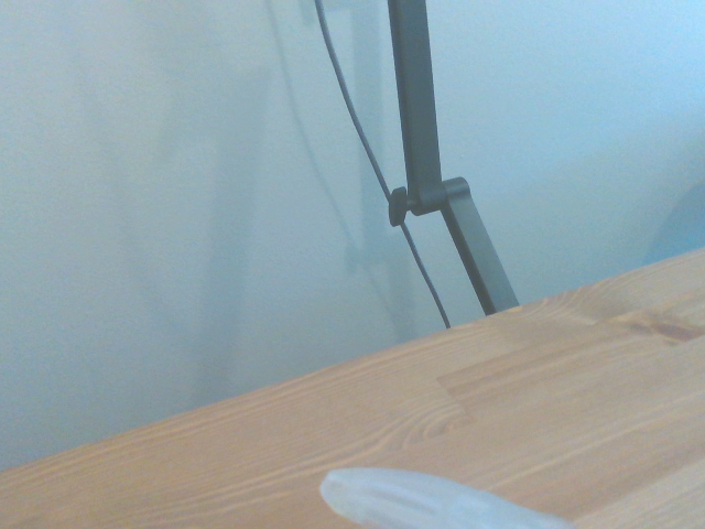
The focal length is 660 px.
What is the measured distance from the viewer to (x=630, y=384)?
0.44 metres

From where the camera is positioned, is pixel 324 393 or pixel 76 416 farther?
pixel 76 416

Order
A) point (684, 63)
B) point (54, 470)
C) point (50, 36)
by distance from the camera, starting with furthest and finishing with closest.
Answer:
1. point (684, 63)
2. point (50, 36)
3. point (54, 470)

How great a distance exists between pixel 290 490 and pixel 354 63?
492mm

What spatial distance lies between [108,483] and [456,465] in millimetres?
193

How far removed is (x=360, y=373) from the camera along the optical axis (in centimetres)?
44.7

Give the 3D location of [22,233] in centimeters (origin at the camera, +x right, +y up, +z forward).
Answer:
(-31.8, 3.8, 65.5)

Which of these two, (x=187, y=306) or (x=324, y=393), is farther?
(x=187, y=306)

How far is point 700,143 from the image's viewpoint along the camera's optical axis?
0.98 meters

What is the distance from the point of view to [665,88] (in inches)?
35.37

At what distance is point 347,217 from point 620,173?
41.4 cm

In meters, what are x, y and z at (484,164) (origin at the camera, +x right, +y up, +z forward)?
(0.169, 0.135, 0.836)

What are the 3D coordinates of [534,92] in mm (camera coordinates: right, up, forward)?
(225, 220, 815)

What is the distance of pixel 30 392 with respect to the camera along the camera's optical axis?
73.3cm

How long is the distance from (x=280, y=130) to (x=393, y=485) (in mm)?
453

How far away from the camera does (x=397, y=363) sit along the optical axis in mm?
455

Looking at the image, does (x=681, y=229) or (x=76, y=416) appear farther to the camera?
(x=681, y=229)

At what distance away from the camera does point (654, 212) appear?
3.307 feet

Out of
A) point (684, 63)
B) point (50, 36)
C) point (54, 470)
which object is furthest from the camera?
point (684, 63)

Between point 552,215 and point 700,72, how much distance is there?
27.4 centimetres

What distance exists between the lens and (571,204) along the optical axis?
93.0 cm

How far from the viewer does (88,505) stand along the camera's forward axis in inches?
14.08

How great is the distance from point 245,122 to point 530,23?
0.35 metres
